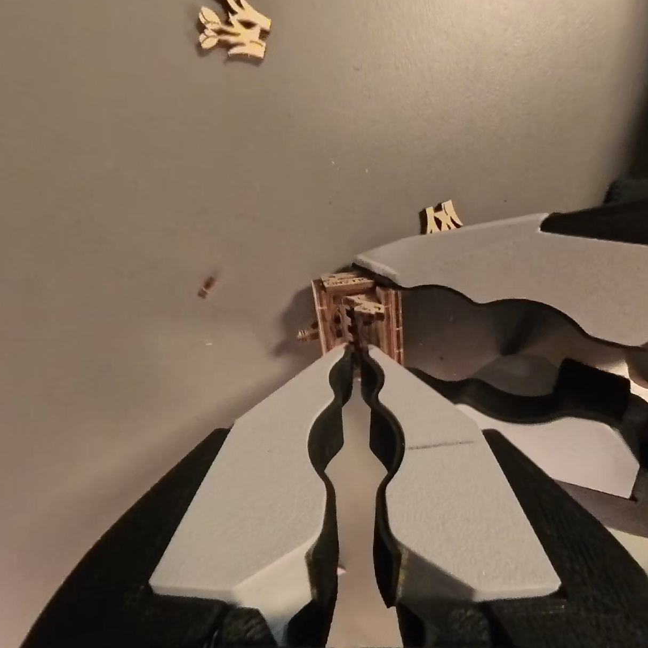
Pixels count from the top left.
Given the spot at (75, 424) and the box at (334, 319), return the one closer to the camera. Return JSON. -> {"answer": "box at (334, 319)"}
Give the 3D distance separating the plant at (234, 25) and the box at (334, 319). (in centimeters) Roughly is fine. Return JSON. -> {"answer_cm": 9}
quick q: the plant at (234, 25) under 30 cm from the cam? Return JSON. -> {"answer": true}
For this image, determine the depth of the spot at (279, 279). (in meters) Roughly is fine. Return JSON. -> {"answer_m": 0.17}
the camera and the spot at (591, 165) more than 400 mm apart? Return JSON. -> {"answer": false}
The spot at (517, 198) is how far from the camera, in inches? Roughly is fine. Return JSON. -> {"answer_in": 7}
